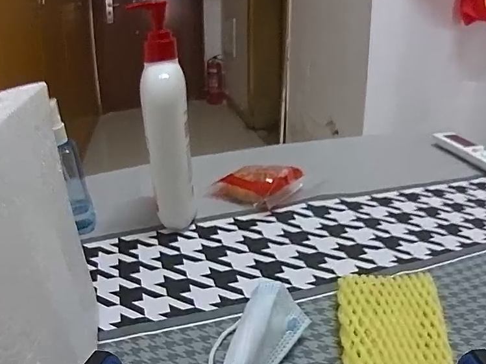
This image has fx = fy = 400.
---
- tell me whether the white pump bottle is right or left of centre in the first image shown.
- Left.
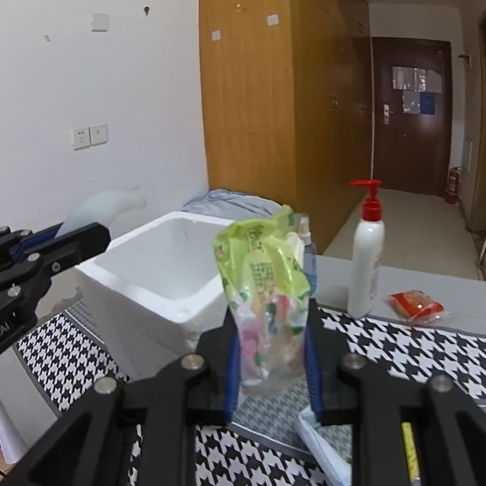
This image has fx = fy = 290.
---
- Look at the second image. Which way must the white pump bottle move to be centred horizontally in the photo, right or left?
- Left.
